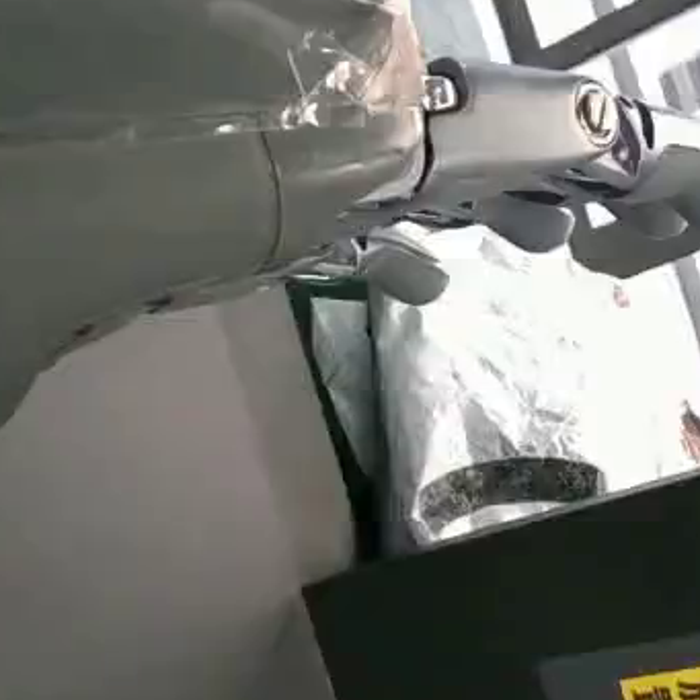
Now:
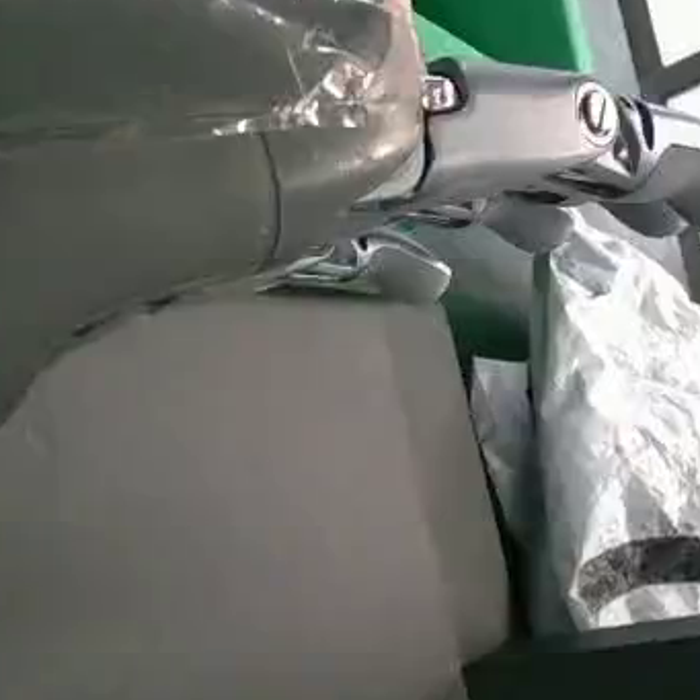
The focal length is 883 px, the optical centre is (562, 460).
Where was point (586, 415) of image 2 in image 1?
[421, 345]
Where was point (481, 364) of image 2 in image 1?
[319, 304]
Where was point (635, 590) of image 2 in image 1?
[479, 510]
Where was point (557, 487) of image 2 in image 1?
[396, 416]
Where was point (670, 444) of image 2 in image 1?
[509, 372]
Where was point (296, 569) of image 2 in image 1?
[109, 486]
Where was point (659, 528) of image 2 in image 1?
[501, 451]
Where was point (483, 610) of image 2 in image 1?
[325, 538]
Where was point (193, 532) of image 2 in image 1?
out of view
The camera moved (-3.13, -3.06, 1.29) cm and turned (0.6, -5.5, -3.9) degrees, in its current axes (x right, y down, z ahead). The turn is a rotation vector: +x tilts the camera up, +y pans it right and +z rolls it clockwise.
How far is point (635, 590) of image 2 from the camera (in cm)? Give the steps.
In image 1: (479, 510)
Lens distortion: small
Corrected for the turn = (479, 510) rotated by (-0.6, 5.5, 3.9) degrees = (560, 516)
Disparity in x = 560 - 635 = -75 px
Pixels from centre = 560 - 562 = -2 px
Depth = (focal length * move right - pixels from centre * move ahead) / disparity = (883 * (-3.13) - (-2) * 1.29) / (-75) = (-2763.79 - (-2.58)) / (-75) = -2761.21 / (-75) = 36.8 cm
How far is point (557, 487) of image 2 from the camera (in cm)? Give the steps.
In image 1: (396, 416)
Lens distortion: small
Corrected for the turn = (396, 416) rotated by (-0.6, 5.5, 3.9) degrees = (485, 418)
Disparity in x = 485 - 557 = -72 px
Pixels from centre = 485 - 562 = -77 px
Depth = (focal length * move right - pixels from centre * move ahead) / disparity = (883 * (-3.13) - (-77) * 1.29) / (-72) = (-2763.79 - (-99.33)) / (-72) = -2664.46 / (-72) = 37.0 cm
